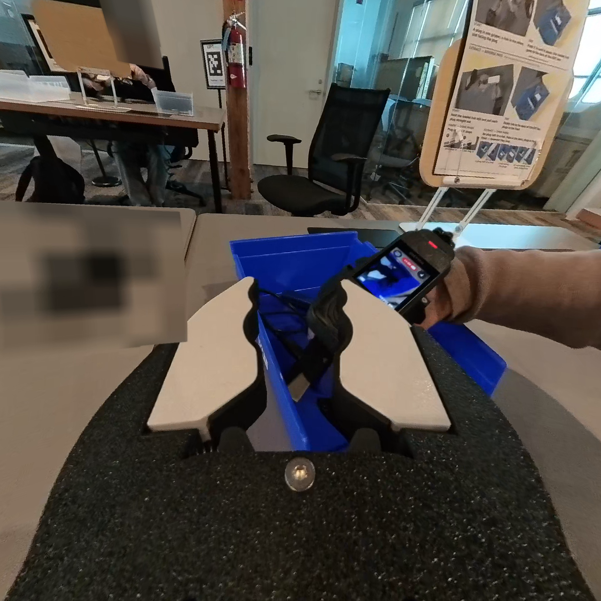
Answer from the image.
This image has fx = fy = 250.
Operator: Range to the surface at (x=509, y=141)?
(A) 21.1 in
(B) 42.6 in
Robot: A
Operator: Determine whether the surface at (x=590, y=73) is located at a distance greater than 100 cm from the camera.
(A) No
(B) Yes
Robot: B
